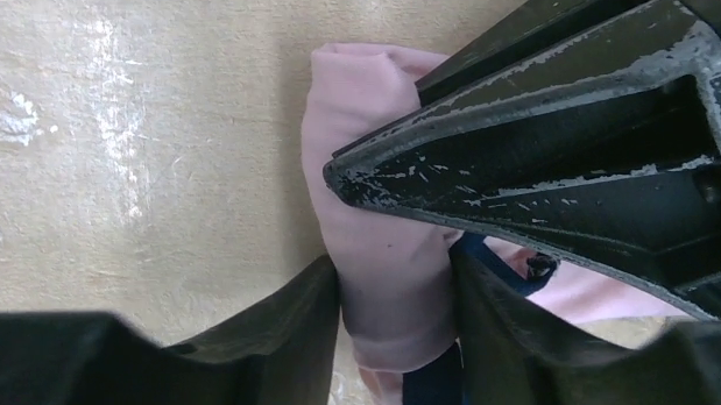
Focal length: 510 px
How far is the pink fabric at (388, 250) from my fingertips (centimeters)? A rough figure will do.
My estimate: 2 cm.
